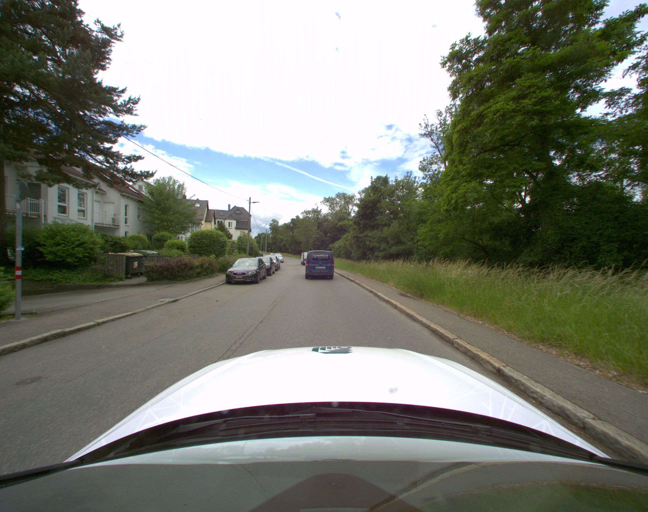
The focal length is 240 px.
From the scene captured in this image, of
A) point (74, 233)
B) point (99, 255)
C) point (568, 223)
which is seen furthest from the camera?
point (99, 255)

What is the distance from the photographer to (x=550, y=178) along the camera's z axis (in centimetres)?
981

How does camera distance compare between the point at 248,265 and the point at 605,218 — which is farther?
the point at 248,265

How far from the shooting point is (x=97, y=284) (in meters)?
11.0

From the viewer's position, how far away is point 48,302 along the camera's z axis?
8.36 meters

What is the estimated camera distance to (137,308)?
713 centimetres

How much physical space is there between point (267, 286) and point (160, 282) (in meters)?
5.14

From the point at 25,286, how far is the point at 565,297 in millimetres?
12501

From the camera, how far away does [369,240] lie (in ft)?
84.1

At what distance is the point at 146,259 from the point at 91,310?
6.52 m

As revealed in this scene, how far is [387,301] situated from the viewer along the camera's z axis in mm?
7846

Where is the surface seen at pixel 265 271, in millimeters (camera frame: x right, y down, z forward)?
(-4183, 1114, 16202)

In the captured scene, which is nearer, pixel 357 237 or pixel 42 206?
pixel 42 206

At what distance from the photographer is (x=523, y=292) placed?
5794 mm

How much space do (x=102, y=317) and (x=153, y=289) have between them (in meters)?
4.39

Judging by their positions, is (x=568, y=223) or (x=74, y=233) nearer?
(x=568, y=223)

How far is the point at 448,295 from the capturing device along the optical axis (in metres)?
6.96

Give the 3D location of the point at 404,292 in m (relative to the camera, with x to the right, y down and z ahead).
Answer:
(2.98, 1.47, 9.54)

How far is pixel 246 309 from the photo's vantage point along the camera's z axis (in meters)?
7.21

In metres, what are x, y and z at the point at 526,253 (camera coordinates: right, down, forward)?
(9.26, -0.03, 11.32)

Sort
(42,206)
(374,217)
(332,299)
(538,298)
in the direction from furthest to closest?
(374,217) > (42,206) > (332,299) > (538,298)

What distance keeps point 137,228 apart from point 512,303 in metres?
33.9

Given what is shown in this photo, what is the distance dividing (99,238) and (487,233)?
21841 mm
